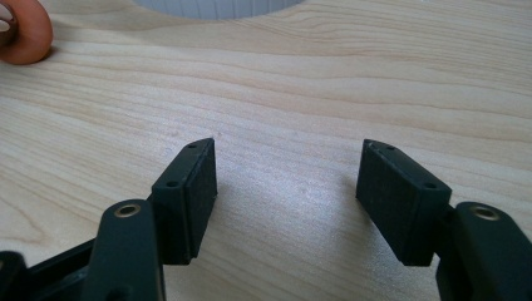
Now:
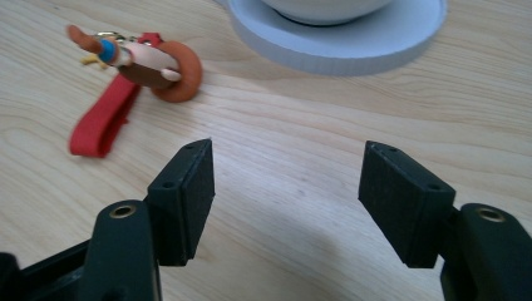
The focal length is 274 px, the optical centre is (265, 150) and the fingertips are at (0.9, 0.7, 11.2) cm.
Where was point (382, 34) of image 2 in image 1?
out of view
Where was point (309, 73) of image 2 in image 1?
[192, 18]
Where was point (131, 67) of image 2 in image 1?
out of view
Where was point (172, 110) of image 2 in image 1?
[19, 74]
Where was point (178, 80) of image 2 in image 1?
[13, 33]
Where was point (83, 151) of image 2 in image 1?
out of view
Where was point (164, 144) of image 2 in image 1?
[4, 114]
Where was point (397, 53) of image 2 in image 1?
out of view
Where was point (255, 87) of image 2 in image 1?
[127, 39]
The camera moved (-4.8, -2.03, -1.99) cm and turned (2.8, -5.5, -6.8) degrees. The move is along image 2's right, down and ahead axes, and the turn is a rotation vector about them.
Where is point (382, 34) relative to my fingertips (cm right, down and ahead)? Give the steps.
Match in image 1: out of view, so can't triangulate
Estimated depth ~ 18.7 cm
Right of the camera = (x - centre x) * depth / focal length = (382 - 265) * 18.7 / 274 = 8.0 cm
Down from the camera = (y - centre y) * depth / focal length = (34 - 150) * 18.7 / 274 = -7.9 cm
From the fingertips = (right, down, depth) - fingertips = (8.0, -7.9, 18.7) - (0.9, 0.7, 11.2) = (7.1, -8.6, 7.5) cm
Would the fingertips close on that exact spot? no
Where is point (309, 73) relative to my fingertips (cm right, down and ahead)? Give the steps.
Match in image 1: (192, 18)
Lens distortion: small
With the camera's turn undone = (192, 18) rotated by (-2.8, 5.5, 6.8) degrees = (235, 30)
Parallax in x = 235 - 309 = -74 px
Pixels from centre = 235 - 265 = -30 px
Depth = (focal length * move right - pixels from centre * move ahead) / parallax = (274 * (-4.8) - (-30) * (-1.99)) / (-74) = (-1315.2 - 59.7) / (-74) = -1374.9 / (-74) = 18.6 cm
Right of the camera = (x - centre x) * depth / focal length = (309 - 265) * 18.6 / 274 = 3.0 cm
Down from the camera = (y - centre y) * depth / focal length = (73 - 150) * 18.6 / 274 = -5.2 cm
From the fingertips = (right, down, depth) - fingertips = (3.0, -5.2, 18.6) - (0.9, 0.7, 11.2) = (2.1, -5.9, 7.4) cm
Would the fingertips close on that exact spot? no
